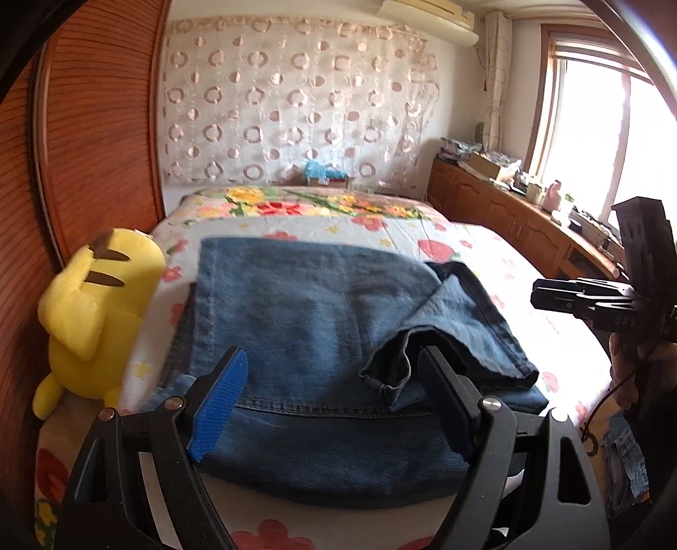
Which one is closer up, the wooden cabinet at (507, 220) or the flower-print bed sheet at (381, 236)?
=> the flower-print bed sheet
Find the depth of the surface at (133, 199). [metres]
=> about 0.745 m
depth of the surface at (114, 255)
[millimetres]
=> about 383 mm
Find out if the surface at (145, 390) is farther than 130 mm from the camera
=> yes
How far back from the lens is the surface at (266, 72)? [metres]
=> about 1.374 m
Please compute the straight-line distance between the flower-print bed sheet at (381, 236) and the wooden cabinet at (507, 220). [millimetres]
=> about 1418 mm
